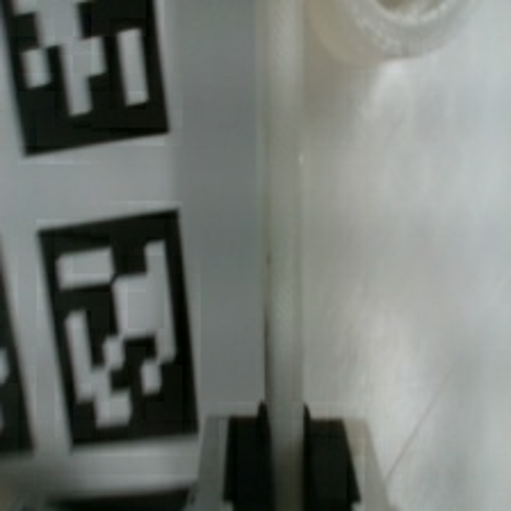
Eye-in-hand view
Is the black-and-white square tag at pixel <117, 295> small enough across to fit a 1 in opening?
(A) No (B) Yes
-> A
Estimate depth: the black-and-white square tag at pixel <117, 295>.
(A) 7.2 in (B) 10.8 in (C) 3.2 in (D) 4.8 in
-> D
